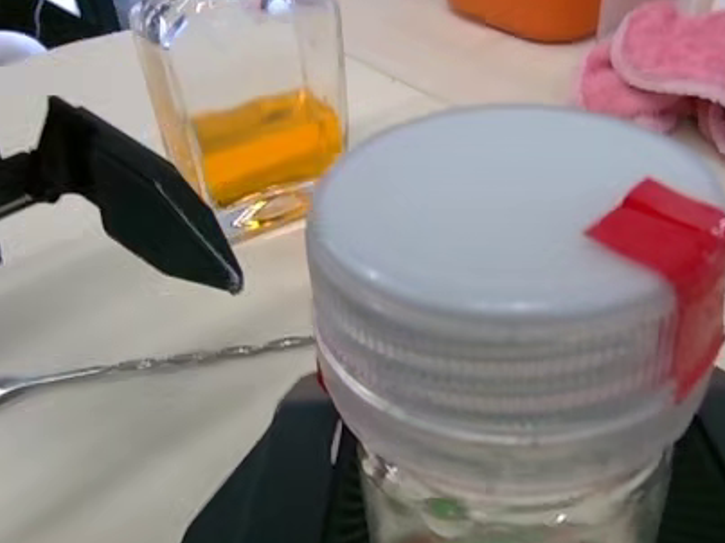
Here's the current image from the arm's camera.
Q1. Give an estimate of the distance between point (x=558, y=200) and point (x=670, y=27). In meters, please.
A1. ~0.448 m

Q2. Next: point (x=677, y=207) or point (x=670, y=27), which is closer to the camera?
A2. Point (x=677, y=207)

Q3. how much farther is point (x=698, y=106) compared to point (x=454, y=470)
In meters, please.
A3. ~0.391 m

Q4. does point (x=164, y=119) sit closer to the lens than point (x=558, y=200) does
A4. No

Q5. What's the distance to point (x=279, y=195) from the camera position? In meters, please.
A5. ~0.390 m

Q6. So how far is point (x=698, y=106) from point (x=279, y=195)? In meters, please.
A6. ~0.278 m

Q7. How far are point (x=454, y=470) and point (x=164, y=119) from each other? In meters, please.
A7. ~0.333 m

